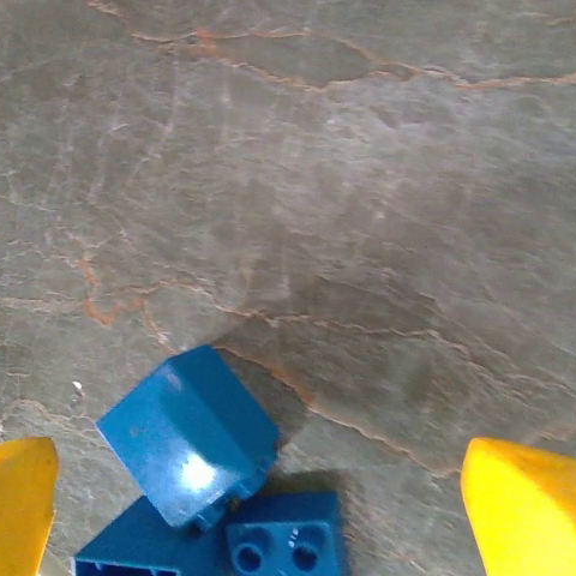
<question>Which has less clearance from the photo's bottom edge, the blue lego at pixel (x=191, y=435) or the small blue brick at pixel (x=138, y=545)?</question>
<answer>The small blue brick</answer>
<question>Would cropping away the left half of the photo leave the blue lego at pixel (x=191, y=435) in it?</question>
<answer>No</answer>
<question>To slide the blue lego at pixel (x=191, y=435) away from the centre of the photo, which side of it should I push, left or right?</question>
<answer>Right</answer>
